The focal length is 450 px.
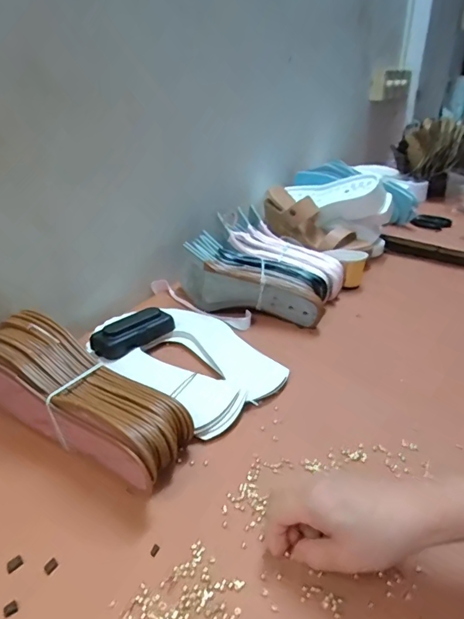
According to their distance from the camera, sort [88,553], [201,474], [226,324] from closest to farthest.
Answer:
[88,553] < [201,474] < [226,324]

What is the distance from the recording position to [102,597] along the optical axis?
0.32 m

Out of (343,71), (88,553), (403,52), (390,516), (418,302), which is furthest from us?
(403,52)

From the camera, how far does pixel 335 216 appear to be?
0.87 meters

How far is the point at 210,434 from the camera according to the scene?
45.6 cm

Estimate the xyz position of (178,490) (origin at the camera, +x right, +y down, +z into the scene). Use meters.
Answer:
(-0.047, 0.161, 0.403)

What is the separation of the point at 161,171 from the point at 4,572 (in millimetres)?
576

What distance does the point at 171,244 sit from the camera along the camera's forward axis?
0.73 metres

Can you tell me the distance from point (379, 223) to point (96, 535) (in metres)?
0.72

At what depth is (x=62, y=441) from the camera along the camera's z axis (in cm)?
43.4

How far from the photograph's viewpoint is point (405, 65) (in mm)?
1748

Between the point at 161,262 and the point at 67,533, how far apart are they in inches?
17.48

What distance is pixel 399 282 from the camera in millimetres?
783

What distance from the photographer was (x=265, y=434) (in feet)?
1.51

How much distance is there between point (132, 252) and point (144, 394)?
32.4 centimetres

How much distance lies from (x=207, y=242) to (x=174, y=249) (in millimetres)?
65

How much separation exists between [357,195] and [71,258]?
19.82 inches

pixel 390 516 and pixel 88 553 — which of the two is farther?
pixel 88 553

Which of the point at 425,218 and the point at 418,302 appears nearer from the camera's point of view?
the point at 418,302

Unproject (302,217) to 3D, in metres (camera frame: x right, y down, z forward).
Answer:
(0.130, -0.170, 0.826)

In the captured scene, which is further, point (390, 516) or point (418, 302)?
point (418, 302)

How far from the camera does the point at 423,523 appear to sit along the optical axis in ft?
0.95

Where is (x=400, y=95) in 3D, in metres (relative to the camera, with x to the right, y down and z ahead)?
(0.577, -0.732, 1.530)
